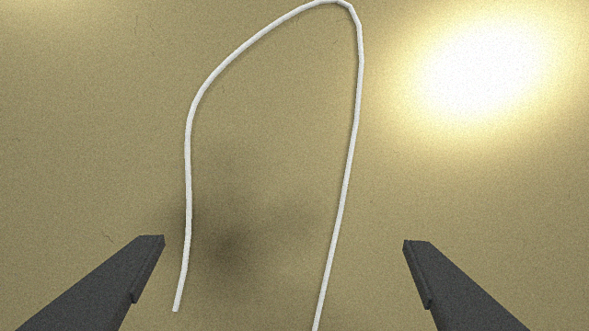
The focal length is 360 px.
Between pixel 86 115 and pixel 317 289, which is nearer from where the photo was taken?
pixel 86 115

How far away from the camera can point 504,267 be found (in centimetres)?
24.1

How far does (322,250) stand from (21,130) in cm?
17.8

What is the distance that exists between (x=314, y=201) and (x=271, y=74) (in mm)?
80

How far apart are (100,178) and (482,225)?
9.32 inches

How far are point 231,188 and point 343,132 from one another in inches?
3.00

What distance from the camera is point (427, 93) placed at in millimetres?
234

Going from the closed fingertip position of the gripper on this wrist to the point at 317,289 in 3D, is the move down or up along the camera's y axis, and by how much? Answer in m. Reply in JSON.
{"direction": "down", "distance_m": 0.047}

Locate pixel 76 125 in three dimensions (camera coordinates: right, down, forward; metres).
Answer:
(-0.118, -0.022, 0.195)

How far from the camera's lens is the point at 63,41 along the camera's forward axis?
7.66 inches

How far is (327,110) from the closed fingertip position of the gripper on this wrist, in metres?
0.113

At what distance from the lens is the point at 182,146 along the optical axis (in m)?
0.205

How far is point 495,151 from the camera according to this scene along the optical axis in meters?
0.243

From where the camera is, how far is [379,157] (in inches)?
8.93

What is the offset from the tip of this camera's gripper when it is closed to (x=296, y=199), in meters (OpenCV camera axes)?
(0.005, -0.007, 0.088)

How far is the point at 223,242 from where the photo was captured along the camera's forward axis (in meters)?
0.207

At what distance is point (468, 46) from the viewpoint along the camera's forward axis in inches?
9.48

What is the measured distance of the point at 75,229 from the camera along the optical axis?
0.634 feet

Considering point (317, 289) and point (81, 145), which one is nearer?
point (81, 145)

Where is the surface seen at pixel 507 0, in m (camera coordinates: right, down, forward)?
(0.146, -0.113, 0.247)

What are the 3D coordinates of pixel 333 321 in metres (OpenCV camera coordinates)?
(0.024, 0.095, 0.218)

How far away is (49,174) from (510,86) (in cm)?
28.9

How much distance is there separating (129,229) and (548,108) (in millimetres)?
283

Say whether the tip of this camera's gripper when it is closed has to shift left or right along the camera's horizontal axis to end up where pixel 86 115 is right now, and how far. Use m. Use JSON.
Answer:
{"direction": "left", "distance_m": 0.109}
